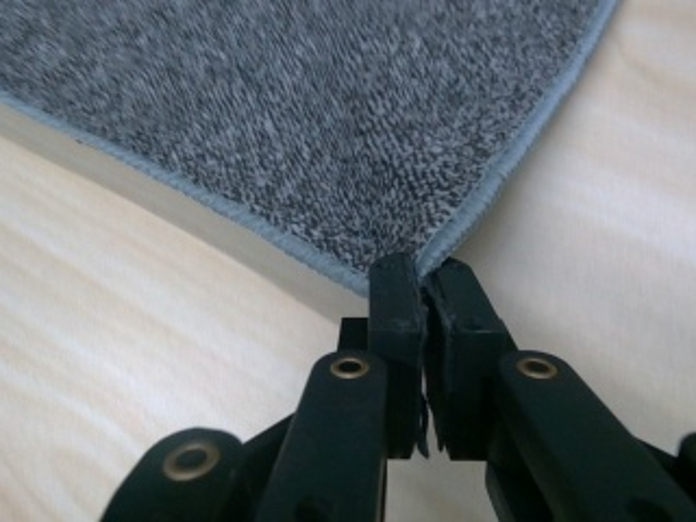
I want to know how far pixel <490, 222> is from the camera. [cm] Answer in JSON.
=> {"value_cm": 13.1}
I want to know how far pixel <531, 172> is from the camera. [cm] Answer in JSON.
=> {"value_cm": 13.5}
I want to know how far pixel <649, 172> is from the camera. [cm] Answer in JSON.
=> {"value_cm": 13.1}
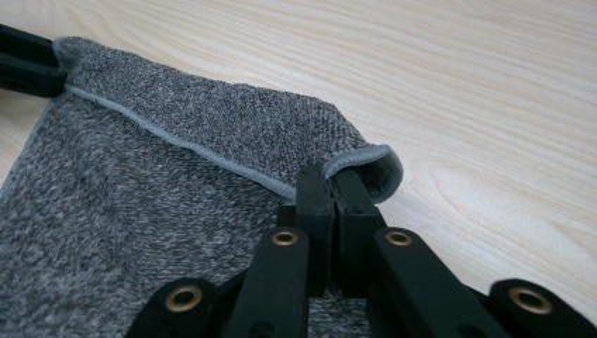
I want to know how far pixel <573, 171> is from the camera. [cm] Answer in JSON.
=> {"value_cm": 18.7}
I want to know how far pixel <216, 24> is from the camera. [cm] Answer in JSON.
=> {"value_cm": 26.7}
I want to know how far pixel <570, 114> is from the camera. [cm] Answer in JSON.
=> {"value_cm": 20.6}
